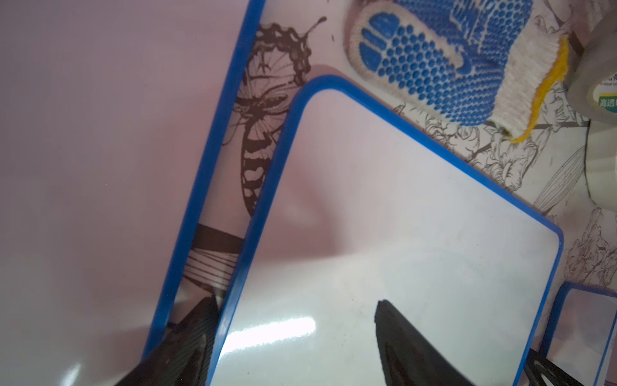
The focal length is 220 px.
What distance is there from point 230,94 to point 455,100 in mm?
121

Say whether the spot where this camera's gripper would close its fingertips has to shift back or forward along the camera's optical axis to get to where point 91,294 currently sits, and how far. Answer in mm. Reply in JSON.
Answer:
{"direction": "back", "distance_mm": 19}

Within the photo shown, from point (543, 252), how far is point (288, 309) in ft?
0.848

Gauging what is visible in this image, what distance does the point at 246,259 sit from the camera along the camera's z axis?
0.095 metres

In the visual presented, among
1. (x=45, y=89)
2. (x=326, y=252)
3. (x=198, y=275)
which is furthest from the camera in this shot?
(x=326, y=252)

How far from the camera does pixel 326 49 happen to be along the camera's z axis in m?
0.097

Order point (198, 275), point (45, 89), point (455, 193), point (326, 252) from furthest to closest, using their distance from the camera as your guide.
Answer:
point (455, 193) > point (326, 252) > point (198, 275) > point (45, 89)

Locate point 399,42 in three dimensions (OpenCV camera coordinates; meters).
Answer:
(0.048, -0.065, 0.102)

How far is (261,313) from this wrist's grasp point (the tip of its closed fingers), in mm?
20

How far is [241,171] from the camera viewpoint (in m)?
0.091

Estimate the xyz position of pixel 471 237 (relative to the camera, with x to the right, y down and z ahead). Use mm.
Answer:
(126, 33, 156)

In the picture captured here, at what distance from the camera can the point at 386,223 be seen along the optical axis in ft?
0.404

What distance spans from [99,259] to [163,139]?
45mm

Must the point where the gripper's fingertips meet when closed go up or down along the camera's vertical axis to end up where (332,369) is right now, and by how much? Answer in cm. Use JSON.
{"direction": "down", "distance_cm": 4.7}

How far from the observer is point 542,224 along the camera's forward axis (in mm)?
198

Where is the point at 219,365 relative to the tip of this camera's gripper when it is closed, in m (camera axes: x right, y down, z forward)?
(-0.036, 0.025, 0.003)

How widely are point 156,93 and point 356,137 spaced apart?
0.085 meters

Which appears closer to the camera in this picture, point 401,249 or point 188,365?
point 188,365

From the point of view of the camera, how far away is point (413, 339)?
69 mm

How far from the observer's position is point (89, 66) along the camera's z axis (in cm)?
6.8

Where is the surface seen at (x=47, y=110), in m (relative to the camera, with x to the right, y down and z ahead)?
(-0.076, -0.022, 0.065)

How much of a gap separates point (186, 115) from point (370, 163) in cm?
8.7

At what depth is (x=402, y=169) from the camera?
0.122 meters

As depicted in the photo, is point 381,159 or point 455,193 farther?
point 455,193

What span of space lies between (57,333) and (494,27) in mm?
246

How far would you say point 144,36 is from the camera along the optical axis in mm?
72

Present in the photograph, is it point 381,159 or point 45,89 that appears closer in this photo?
point 45,89
